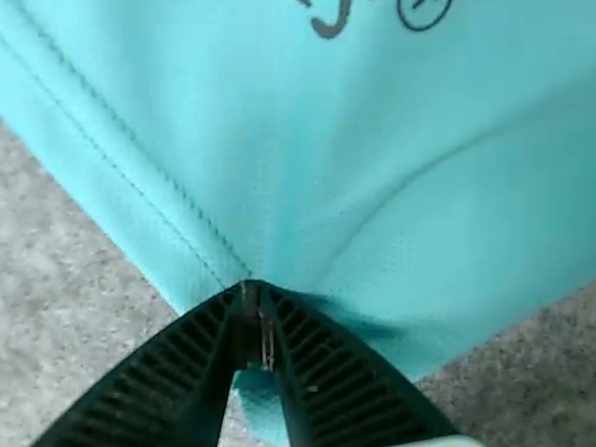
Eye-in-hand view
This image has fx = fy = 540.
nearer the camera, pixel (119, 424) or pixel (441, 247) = pixel (119, 424)
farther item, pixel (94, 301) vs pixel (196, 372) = pixel (94, 301)
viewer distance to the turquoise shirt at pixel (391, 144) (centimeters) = 11.6
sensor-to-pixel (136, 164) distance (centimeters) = 11.7
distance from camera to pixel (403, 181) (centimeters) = 11.9
